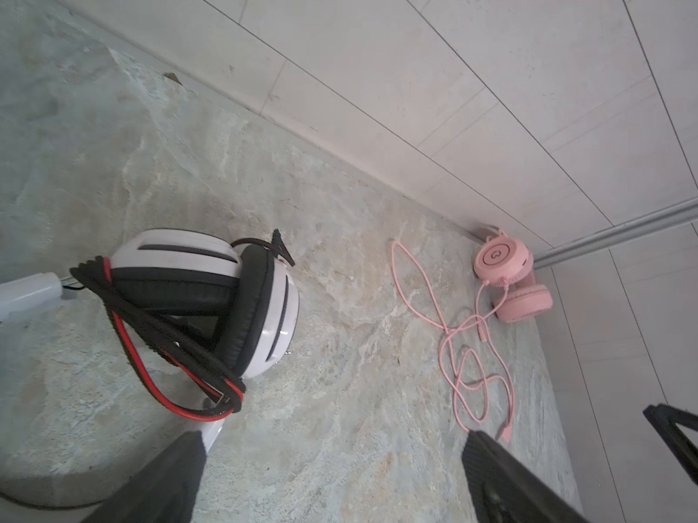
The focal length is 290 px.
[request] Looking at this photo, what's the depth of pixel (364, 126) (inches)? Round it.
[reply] 18 inches
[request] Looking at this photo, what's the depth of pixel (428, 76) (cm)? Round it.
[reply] 40 centimetres
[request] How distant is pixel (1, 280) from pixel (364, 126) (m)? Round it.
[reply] 0.43 metres
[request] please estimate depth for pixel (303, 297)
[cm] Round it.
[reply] 35 centimetres
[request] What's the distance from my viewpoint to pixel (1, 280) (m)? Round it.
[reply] 0.19 metres
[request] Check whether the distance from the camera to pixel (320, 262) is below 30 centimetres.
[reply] No
